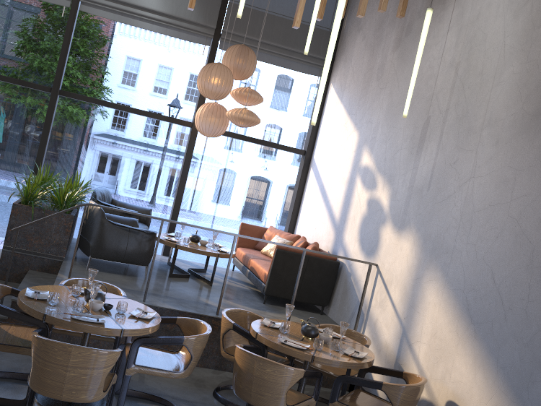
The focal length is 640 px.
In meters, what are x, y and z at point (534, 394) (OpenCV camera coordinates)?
(1.74, 1.26, 4.34)

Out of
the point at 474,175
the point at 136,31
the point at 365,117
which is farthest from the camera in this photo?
the point at 136,31

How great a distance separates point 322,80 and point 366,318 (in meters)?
3.08

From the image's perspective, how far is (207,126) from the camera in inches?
332

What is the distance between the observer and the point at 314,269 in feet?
25.5

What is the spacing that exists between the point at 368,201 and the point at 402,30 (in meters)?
2.08

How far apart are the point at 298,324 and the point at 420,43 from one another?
2.83 meters

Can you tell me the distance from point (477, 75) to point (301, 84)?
22.0m

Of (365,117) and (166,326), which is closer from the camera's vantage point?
(166,326)

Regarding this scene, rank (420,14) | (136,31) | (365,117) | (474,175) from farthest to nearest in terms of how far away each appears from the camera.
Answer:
(136,31) > (365,117) > (420,14) > (474,175)

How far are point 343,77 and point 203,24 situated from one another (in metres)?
2.21

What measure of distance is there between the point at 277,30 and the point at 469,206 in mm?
5128

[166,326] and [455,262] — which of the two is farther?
[166,326]

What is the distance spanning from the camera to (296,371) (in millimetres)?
4685

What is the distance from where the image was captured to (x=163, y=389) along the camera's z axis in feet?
18.7

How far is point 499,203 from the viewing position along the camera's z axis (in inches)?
202

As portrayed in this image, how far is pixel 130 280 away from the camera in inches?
285

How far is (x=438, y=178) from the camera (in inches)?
241

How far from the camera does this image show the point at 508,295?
480 cm

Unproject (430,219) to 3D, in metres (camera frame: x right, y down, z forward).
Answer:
(1.51, 0.15, 6.10)

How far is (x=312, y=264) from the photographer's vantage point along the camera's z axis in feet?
25.4

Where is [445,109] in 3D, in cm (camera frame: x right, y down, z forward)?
(170, -91, 626)

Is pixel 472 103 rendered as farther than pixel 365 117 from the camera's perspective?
No
